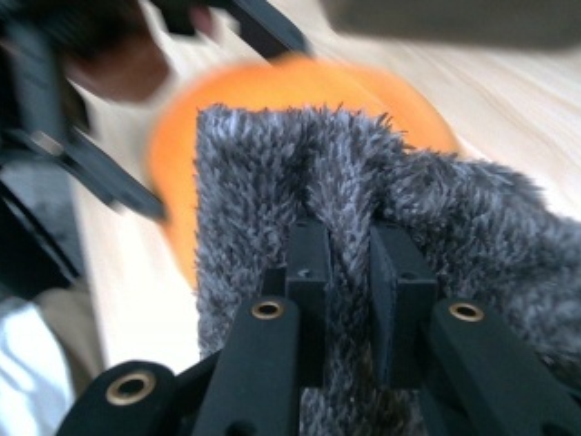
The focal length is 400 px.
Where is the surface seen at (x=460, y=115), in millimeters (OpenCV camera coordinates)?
(103, -62, 234)

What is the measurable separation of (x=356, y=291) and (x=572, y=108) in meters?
0.208

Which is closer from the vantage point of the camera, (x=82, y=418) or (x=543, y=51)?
(x=82, y=418)

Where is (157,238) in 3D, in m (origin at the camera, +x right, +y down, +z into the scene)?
(-0.081, 0.013, 0.244)

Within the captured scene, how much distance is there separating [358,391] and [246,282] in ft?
0.113

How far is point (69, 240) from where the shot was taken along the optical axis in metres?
1.313

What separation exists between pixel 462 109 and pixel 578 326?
0.184 metres

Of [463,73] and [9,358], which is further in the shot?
[9,358]

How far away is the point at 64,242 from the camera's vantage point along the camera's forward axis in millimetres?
1317

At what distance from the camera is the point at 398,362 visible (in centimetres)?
7.2

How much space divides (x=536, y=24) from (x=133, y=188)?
0.905 ft

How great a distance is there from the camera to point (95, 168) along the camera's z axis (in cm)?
14.5

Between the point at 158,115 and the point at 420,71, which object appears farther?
the point at 158,115

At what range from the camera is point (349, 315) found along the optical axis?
0.085 metres

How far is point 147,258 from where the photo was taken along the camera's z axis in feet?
0.779

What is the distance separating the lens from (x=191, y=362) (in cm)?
19.1

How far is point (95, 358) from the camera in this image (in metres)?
0.312
